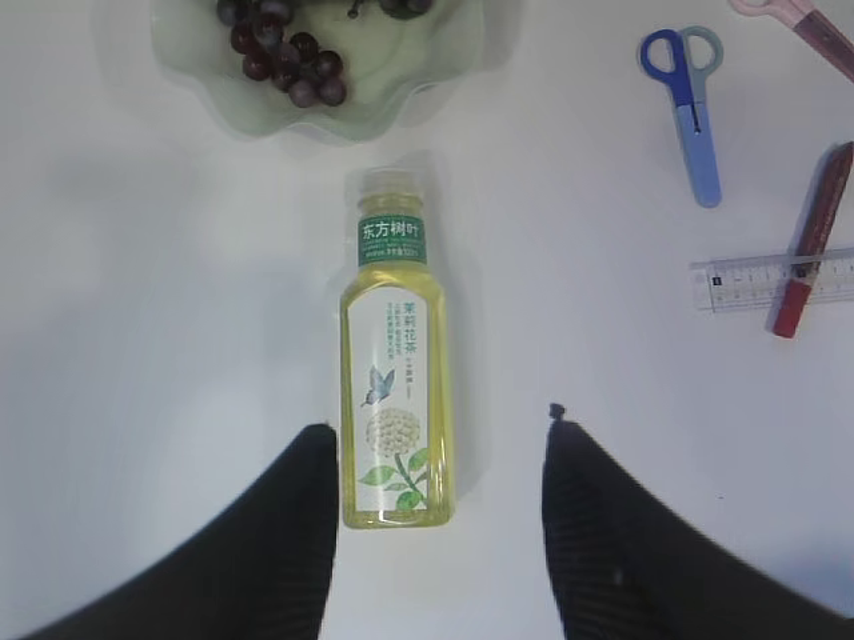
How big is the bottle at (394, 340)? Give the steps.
True size: about 20.4 cm
Edges: (391, 169), (399, 525)
Apparent size = sqrt((399 - 391)^2 + (525 - 169)^2) = 356 px
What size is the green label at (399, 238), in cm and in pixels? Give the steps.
True size: about 3.9 cm
Edges: (359, 240), (425, 237)
Apparent size = sqrt((425 - 359)^2 + (240 - 237)^2) = 66 px
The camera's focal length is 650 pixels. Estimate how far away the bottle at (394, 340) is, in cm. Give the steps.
Depth = focal length * true size / apparent size = 650 * 20.4 / 356 = 37.2 cm
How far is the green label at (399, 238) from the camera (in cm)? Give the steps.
Depth = focal length * true size / apparent size = 650 * 3.9 / 66 = 38.4 cm
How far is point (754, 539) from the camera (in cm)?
38.7
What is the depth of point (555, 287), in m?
0.420
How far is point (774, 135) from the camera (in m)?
0.428
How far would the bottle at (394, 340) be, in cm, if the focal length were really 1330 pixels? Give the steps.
Depth = focal length * true size / apparent size = 1330 * 20.4 / 356 = 76.2 cm
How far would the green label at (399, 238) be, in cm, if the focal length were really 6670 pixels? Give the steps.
Depth = focal length * true size / apparent size = 6670 * 3.9 / 66 = 394.1 cm
